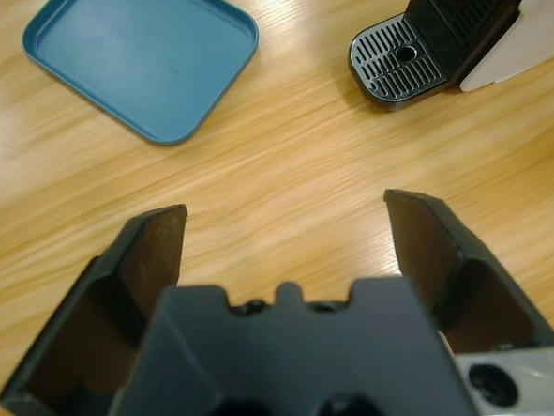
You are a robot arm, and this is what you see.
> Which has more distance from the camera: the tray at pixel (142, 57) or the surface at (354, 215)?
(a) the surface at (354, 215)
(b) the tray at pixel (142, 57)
b
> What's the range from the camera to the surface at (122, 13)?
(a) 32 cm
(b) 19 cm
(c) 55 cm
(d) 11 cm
a
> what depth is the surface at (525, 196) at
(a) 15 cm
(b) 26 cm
b
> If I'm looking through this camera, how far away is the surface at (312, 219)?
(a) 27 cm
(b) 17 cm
a
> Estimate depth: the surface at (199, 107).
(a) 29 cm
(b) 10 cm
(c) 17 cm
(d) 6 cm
a
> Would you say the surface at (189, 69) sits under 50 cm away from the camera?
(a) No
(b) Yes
b
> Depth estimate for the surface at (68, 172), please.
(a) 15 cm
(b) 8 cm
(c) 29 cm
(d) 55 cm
c
